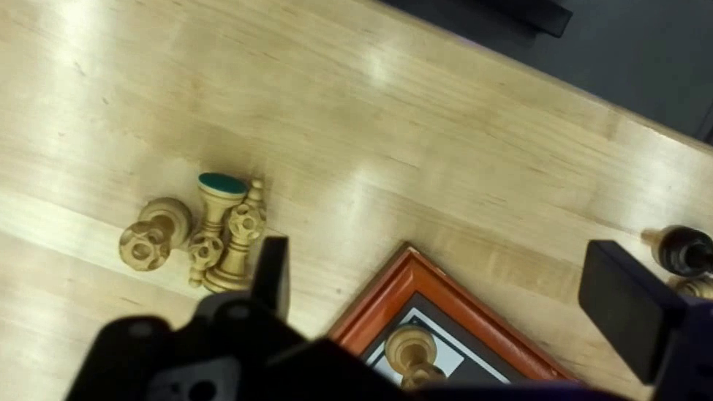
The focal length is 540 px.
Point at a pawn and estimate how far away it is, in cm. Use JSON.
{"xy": [408, 345], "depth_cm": 30.8}
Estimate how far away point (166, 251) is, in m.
0.268
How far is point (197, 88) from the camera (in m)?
0.307
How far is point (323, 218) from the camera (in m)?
0.324
